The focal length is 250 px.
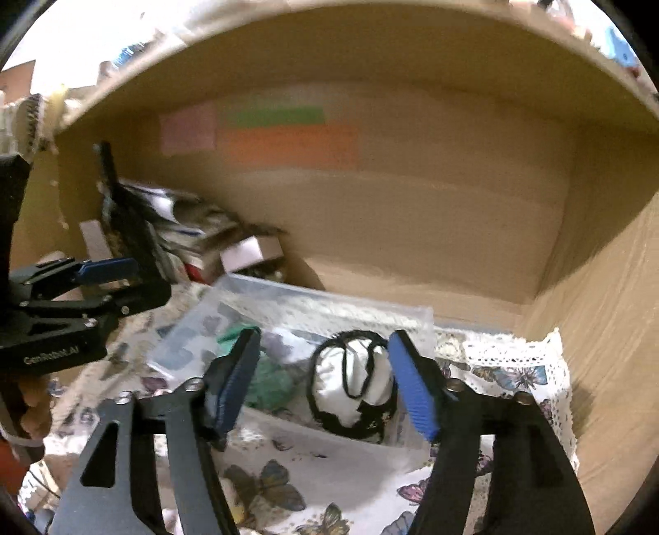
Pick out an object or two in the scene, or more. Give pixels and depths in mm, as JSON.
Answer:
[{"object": "wooden shelf", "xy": [432, 231], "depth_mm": 326}]

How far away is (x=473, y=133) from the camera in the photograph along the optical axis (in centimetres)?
24.1

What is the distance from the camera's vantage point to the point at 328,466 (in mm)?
182

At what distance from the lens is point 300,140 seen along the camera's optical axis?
320 millimetres

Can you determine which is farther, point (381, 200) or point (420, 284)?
point (420, 284)

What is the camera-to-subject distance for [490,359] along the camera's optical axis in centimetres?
26.3

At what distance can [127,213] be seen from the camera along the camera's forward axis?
0.892ft

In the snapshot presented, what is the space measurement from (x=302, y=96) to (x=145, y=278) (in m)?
0.34

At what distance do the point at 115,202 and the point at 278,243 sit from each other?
26.9cm

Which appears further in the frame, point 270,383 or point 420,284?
point 420,284

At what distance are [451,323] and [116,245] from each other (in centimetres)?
52.1

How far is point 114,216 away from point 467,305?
54.8 centimetres

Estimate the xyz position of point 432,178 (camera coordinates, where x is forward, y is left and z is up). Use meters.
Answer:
(0.291, -0.141, 0.123)

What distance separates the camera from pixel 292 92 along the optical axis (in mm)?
284

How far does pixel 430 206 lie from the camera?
311 millimetres

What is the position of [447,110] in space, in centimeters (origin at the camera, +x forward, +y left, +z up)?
(23.8, -15.4, 20.0)

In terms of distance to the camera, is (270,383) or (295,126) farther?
(295,126)

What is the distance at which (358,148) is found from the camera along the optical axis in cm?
30.3
